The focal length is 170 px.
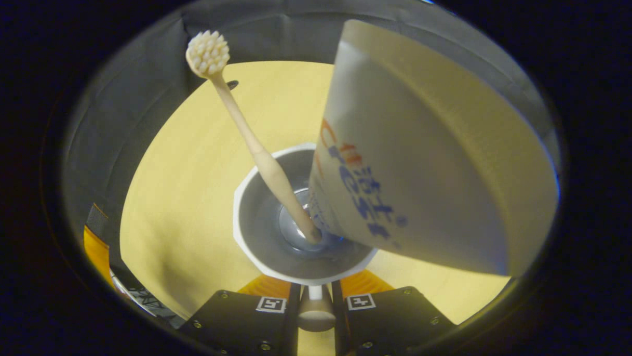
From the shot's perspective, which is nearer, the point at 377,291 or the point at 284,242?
the point at 377,291

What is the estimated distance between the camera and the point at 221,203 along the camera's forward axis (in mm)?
229

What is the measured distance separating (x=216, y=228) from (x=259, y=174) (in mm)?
191

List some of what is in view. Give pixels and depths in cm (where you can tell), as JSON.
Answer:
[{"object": "white toothpaste tube", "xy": [427, 159]}, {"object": "white cup", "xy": [250, 232], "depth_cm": 9.2}, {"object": "pale toothbrush", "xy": [242, 130]}]

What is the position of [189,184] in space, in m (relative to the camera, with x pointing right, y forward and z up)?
(-0.233, 0.243, -0.013)

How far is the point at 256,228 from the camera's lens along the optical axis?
10.3cm

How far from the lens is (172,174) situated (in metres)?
0.251

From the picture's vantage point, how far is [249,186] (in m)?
0.091

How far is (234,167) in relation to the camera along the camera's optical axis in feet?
0.822

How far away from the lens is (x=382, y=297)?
62mm

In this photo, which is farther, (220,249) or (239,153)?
(239,153)

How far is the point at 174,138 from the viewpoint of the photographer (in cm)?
28.8

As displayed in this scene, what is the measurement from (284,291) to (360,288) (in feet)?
0.146

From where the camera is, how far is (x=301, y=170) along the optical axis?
120 millimetres

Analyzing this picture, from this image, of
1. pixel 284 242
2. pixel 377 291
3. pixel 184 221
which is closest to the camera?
pixel 377 291

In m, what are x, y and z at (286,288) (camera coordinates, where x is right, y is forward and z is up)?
(-0.017, 0.078, -0.075)

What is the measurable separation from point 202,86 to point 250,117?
1.086 ft

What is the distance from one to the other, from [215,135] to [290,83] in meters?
0.212
